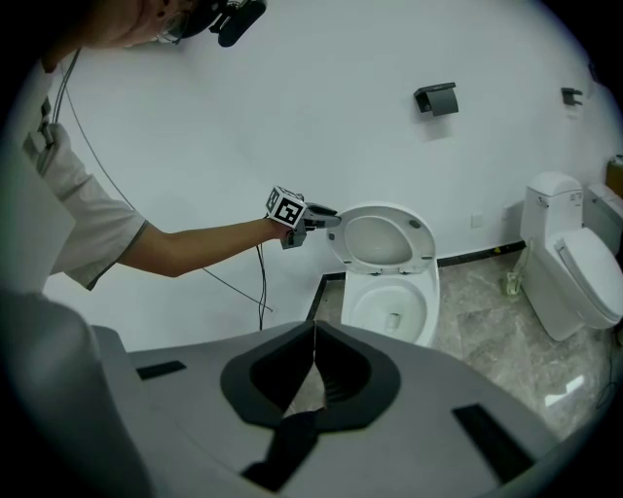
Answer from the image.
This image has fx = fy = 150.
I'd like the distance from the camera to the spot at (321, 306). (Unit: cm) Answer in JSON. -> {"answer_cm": 121.2}
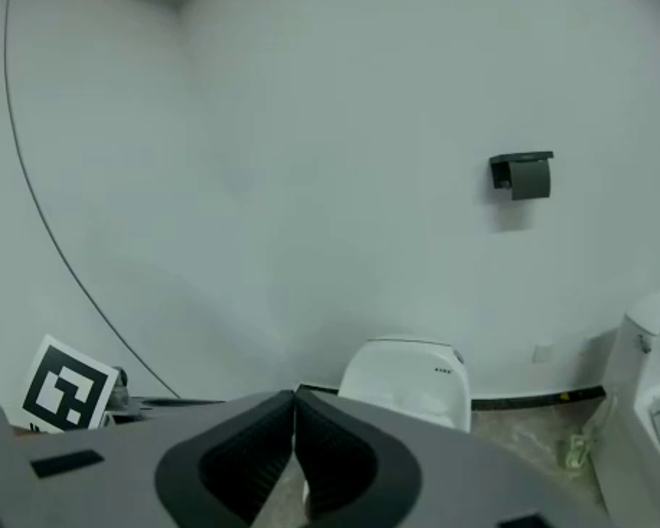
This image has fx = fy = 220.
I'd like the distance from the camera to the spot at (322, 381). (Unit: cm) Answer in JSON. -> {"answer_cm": 117.1}
